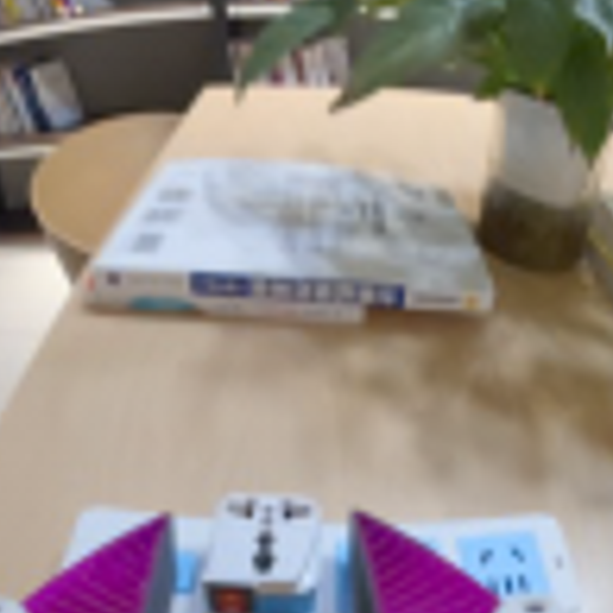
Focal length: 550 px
depth to point x=135, y=85 (centimetres)	179.2
camera range to point x=300, y=502 (centimetres)	18.0
straight-line distance point x=407, y=116 to point x=338, y=382 (centimetres)	52.4
point x=357, y=230 camera depth (centimetres)	38.1
